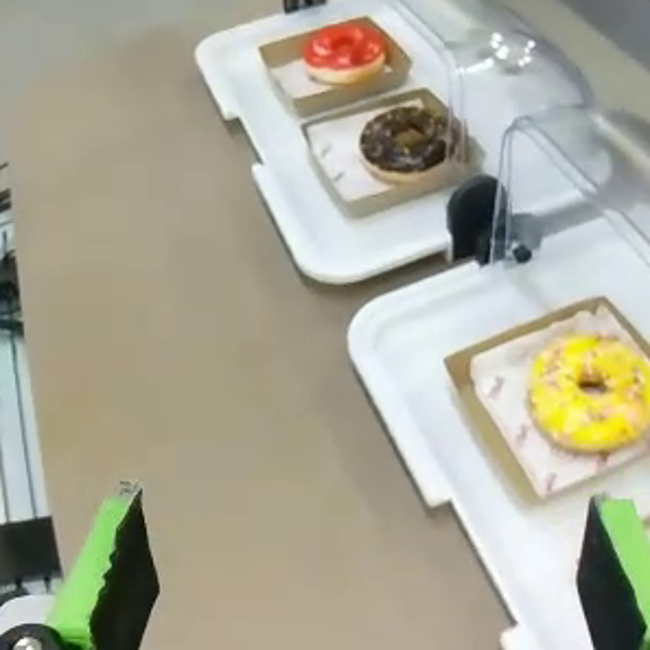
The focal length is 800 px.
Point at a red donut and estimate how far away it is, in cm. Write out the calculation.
Position in the image: (344, 51)
Edge pixels: (304, 59), (384, 48)
Span in pixels = √((384 - 304)² + (59 - 48)²) = 81 px
Actual span ≈ 9.0 cm
Distance from the camera = focal length · actual span / span in pixels = 800 · 9.0 / 81 = 88.9 cm
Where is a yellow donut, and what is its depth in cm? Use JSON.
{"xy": [592, 384], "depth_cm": 55.5}
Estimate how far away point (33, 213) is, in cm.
79.9
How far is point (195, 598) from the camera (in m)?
0.503
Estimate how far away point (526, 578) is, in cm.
47.3
